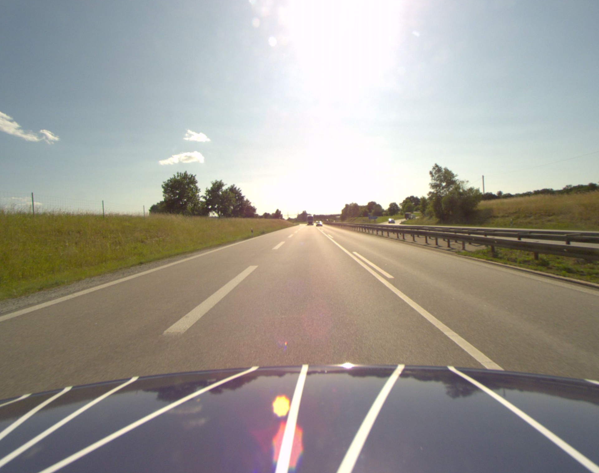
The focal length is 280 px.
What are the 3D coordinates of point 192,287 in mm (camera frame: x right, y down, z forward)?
(-2845, 1342, 7686)

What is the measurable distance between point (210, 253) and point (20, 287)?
7477 millimetres

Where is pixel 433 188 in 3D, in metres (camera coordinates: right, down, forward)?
(26.71, -9.51, 55.41)

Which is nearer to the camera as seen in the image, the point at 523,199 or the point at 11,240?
the point at 11,240

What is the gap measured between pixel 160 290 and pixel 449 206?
49608mm

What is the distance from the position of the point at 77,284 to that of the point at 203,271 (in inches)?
141

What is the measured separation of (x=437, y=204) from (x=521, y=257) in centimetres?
4970

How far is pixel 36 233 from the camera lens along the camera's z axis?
13544 mm

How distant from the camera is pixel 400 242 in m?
19.0

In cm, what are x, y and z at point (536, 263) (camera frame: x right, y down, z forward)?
(705, 79, 831)

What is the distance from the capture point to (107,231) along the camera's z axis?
17.4m

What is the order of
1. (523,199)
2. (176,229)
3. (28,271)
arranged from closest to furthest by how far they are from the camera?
1. (28,271)
2. (176,229)
3. (523,199)

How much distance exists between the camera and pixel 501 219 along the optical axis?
1462 inches

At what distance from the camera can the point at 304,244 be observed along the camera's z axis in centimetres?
1924

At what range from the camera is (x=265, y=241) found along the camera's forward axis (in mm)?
23267

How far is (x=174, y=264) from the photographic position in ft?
39.5

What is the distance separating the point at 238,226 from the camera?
4548 cm

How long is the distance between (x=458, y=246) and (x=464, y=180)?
39346 mm

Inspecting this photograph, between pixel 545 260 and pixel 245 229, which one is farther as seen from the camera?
pixel 245 229

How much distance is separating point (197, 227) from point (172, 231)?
5.76 meters

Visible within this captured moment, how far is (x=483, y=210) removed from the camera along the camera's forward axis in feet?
149

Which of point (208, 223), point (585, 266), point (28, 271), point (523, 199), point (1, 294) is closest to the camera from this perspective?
point (585, 266)

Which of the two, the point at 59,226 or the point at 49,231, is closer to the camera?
the point at 49,231
